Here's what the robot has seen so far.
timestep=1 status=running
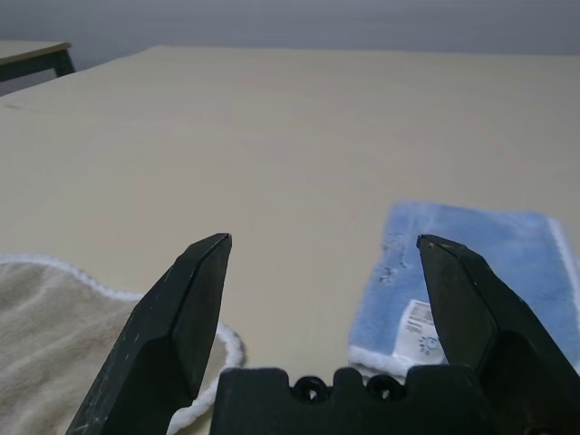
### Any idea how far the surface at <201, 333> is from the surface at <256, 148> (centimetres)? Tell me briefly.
Estimated: 41.3 cm.

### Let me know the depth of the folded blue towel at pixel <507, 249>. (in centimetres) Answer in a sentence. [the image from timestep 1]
I'd say 23.2 cm.

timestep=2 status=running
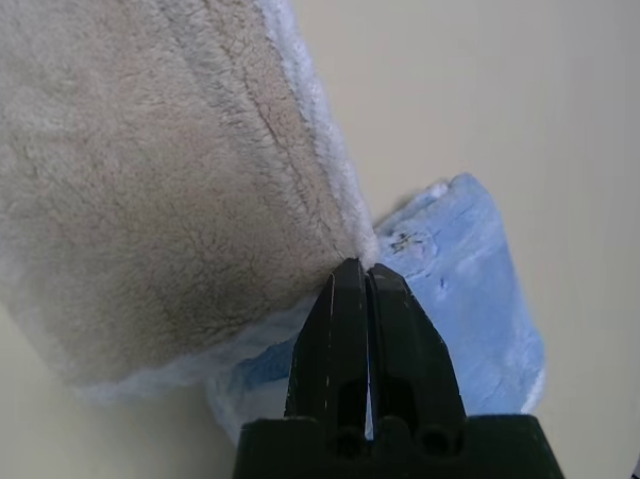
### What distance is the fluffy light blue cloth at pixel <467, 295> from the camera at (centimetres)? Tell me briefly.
Approximately 19.1 cm.

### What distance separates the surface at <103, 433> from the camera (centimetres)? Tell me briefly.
Around 13.5 cm.

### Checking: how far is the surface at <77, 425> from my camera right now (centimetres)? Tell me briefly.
Roughly 13.0 cm from the viewpoint.

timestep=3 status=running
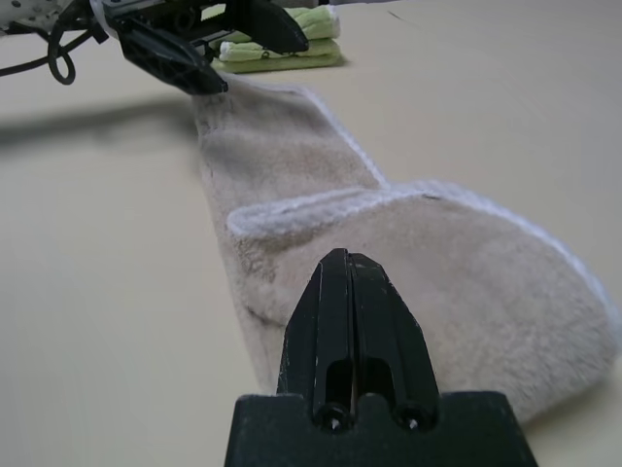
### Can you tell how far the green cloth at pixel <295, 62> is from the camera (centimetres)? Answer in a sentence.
The green cloth at pixel <295, 62> sits about 45.3 cm away.

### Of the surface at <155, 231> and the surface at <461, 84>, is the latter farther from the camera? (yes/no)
yes

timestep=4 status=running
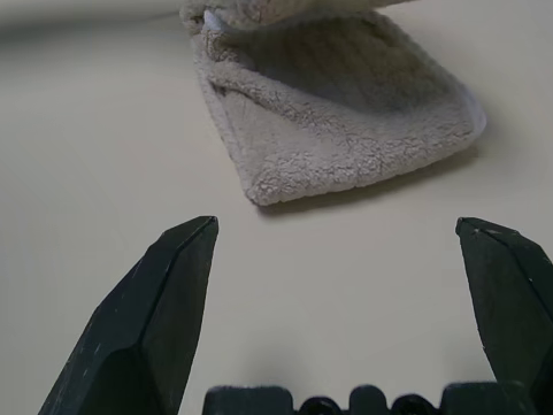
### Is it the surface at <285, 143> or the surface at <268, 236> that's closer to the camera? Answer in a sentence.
The surface at <268, 236> sits closer.

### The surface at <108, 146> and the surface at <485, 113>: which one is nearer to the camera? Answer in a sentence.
The surface at <108, 146> is nearer the lens.

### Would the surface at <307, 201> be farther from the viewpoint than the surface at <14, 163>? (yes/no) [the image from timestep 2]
yes

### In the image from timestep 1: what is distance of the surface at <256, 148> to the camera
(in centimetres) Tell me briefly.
48.8 cm.

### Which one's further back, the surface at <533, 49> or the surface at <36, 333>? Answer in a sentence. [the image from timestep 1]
The more distant is the surface at <533, 49>.

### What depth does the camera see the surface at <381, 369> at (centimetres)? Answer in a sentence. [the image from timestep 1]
It's about 18.3 cm away.

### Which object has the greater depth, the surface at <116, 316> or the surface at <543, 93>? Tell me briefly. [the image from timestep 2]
Looks like the surface at <543, 93>.

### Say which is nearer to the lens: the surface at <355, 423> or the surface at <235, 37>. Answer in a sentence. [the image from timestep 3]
The surface at <355, 423> is closer.

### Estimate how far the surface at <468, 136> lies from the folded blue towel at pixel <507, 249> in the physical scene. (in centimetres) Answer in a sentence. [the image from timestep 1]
They're about 32.3 cm apart.

